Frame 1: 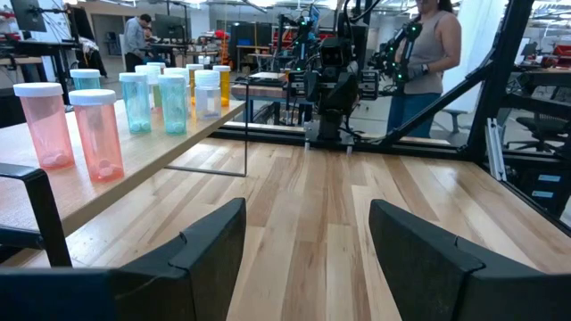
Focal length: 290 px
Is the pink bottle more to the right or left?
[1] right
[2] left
2
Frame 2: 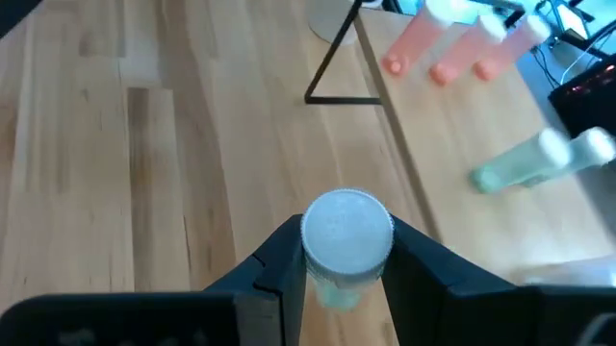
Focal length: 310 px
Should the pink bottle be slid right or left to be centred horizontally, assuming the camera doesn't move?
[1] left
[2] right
1
